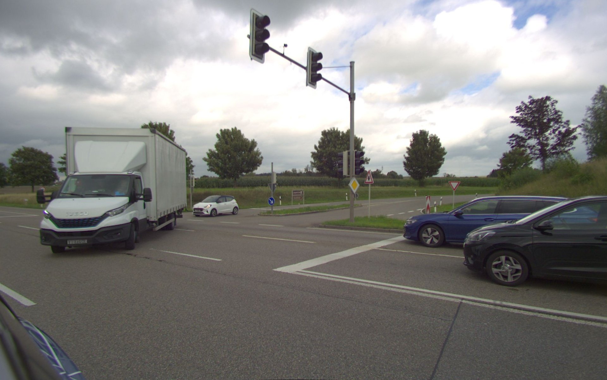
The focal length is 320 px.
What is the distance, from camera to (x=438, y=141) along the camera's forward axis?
59874 millimetres

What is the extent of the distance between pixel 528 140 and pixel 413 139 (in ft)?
96.3

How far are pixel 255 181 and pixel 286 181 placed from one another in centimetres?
628

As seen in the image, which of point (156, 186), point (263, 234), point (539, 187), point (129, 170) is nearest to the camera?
point (129, 170)

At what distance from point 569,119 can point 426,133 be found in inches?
1183

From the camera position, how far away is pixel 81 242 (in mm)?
8021

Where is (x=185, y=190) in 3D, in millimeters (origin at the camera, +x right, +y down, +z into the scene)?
(-5602, 89, 15610)

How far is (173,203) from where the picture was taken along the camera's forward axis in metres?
13.0

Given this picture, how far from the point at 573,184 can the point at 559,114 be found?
13696 mm

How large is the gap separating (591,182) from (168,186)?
83.2 feet

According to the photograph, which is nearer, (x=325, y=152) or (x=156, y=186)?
(x=156, y=186)

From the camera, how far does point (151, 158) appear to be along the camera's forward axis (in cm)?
1053

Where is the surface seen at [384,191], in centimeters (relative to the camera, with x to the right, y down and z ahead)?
(1401, 38, 5125)

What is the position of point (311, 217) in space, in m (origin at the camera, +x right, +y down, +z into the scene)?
(0.88, 1.95, 21.91)

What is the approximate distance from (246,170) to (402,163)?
33324 millimetres

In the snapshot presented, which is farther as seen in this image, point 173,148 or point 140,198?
point 173,148

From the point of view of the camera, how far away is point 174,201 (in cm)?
1305

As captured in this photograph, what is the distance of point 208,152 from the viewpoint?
47.1 meters

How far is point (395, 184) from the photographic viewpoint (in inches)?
2899

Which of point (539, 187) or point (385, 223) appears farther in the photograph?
point (539, 187)

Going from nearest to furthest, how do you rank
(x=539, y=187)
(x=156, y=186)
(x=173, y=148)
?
1. (x=156, y=186)
2. (x=173, y=148)
3. (x=539, y=187)

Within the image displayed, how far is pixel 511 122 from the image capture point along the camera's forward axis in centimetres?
3309

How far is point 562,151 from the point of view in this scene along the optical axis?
29081 millimetres
